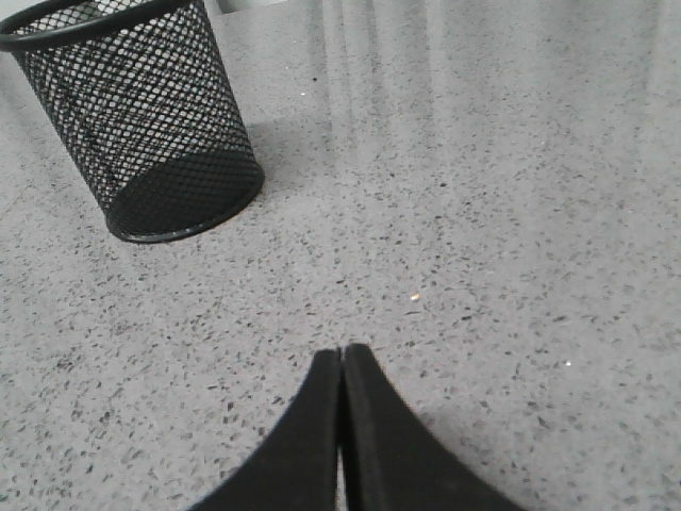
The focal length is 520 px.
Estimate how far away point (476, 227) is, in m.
0.208
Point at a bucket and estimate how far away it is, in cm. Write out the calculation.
Pixel: (145, 121)
Edge pixels: (61, 138), (228, 80)
Apparent size = sqrt((228 - 61)^2 + (138 - 80)^2) = 177 px
Actual size ≈ 7.5 cm
Depth = focal length * actual size / apparent size = 520 * 7.5 / 177 = 22.0 cm
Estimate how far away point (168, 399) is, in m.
0.169
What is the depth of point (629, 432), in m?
0.134
